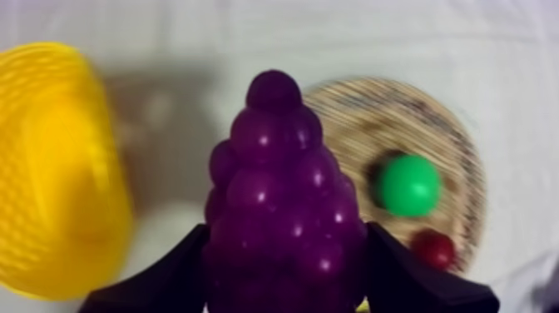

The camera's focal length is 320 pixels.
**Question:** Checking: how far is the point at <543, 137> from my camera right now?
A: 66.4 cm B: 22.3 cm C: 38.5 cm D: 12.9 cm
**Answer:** C: 38.5 cm

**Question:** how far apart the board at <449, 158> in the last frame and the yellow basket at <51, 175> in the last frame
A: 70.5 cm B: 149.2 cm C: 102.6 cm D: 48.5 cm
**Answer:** D: 48.5 cm

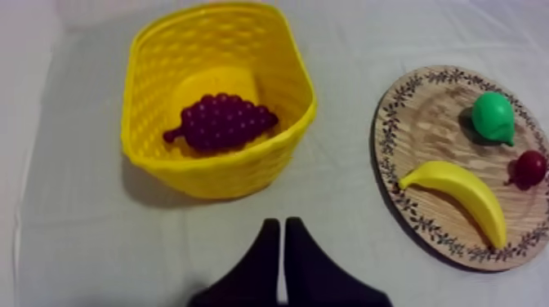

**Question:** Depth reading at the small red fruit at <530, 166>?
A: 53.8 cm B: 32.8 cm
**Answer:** B: 32.8 cm

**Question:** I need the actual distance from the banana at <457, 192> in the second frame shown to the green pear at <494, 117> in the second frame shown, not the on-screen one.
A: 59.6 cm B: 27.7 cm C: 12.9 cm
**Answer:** C: 12.9 cm

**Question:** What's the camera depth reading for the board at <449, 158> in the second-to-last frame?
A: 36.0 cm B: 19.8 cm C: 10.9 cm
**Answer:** A: 36.0 cm

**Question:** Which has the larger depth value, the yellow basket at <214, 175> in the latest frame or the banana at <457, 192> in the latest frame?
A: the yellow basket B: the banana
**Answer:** B: the banana

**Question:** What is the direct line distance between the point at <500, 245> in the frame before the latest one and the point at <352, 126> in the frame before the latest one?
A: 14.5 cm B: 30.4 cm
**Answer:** B: 30.4 cm

